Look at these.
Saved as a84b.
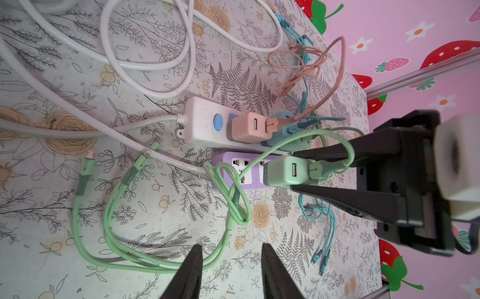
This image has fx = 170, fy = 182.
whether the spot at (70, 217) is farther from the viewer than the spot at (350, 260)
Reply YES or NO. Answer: NO
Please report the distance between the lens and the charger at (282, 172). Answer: ~0.159 m
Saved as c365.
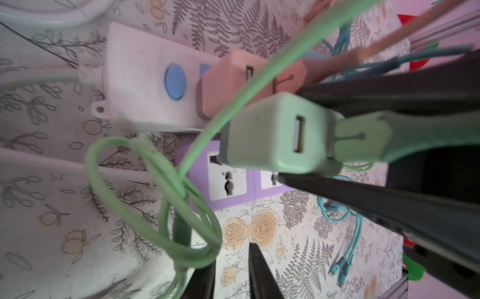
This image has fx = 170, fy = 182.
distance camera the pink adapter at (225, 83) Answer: ~0.081 m
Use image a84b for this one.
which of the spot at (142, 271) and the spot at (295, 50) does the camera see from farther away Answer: The spot at (295, 50)
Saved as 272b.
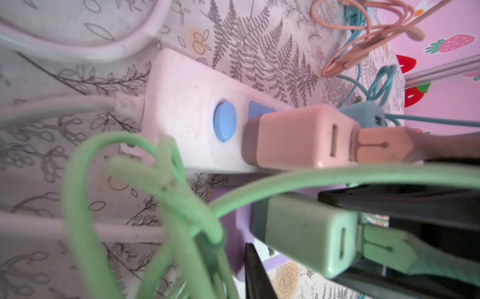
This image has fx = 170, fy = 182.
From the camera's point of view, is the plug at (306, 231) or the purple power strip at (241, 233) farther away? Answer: The purple power strip
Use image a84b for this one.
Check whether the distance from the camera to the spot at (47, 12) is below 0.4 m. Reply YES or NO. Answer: YES
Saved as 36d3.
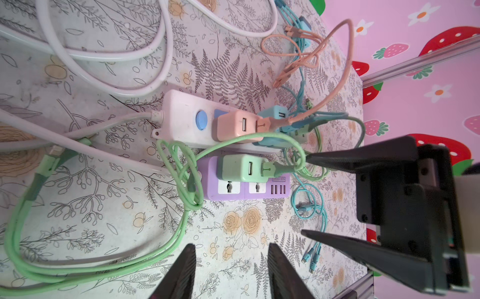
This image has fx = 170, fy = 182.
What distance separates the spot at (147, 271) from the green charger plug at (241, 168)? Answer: ~0.139 m
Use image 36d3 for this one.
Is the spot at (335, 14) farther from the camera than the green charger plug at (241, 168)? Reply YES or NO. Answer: YES
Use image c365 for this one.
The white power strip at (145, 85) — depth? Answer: ~0.097 m
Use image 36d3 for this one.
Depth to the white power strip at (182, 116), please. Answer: ~0.173 m
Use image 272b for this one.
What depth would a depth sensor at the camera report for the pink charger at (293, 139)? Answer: ~0.072 m
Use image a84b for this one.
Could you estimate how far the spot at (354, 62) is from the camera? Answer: ~0.652 m
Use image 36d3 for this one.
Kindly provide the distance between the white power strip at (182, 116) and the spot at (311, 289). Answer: ~0.424 m
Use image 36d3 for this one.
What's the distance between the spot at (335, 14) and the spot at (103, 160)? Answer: ~0.696 m
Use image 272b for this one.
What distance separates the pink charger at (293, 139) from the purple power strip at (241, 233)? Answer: ~0.057 m
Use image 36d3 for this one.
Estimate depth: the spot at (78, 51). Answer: ~0.145 m
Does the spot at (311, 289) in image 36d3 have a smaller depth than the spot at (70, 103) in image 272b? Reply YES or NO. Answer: NO
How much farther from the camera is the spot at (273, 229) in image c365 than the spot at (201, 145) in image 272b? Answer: 0.118 m
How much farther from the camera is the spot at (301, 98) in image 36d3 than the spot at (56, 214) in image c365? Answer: 0.183 m
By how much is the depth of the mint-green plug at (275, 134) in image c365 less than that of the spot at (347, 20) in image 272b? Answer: 0.219 m
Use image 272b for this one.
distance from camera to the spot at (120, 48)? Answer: ~0.083 m
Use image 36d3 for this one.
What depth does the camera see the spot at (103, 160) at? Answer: ~0.155 m
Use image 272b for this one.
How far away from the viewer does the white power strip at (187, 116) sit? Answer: ~0.077 m
